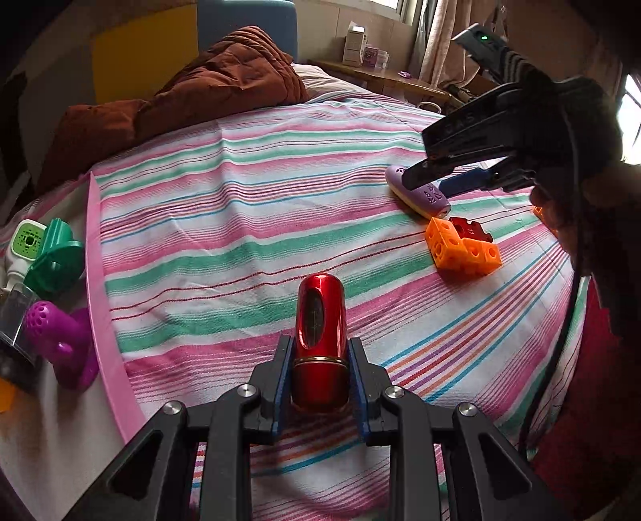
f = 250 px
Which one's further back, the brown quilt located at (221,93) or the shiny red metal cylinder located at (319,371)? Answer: brown quilt
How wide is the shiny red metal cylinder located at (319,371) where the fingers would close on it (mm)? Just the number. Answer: 23
